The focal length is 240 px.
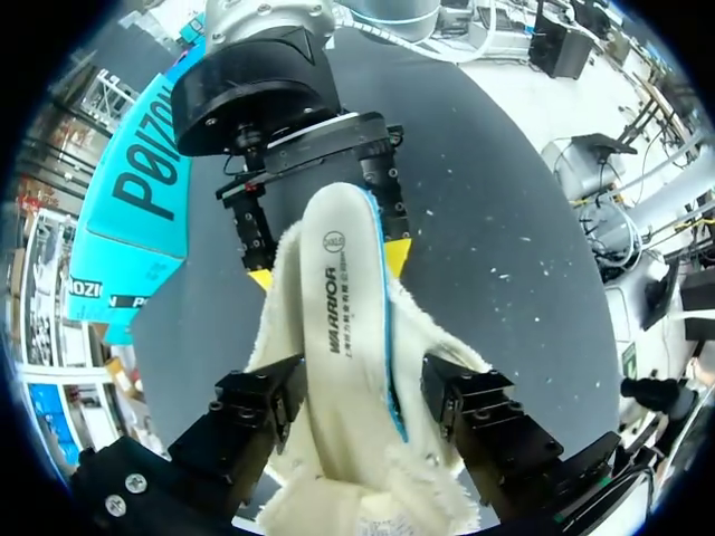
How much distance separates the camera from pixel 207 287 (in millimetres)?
220

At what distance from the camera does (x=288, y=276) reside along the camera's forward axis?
141 mm

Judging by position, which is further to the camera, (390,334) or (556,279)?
(556,279)

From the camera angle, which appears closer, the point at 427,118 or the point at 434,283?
the point at 434,283

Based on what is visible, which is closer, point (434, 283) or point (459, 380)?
point (459, 380)

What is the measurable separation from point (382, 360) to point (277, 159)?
12.7 centimetres

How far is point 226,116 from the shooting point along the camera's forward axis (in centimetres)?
6.8

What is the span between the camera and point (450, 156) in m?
0.180

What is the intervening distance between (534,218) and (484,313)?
92 millimetres

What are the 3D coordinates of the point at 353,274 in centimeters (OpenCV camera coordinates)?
(-0.8, -0.1, 12.6)

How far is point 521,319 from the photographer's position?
0.489 feet

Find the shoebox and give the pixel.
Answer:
[141,190]

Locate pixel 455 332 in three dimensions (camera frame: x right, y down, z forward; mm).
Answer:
(63, 40, 160)

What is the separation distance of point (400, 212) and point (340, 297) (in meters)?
0.059

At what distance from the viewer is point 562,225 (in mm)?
149

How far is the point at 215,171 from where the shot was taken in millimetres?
250

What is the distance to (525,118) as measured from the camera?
2.865 ft

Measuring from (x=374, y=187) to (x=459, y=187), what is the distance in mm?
88
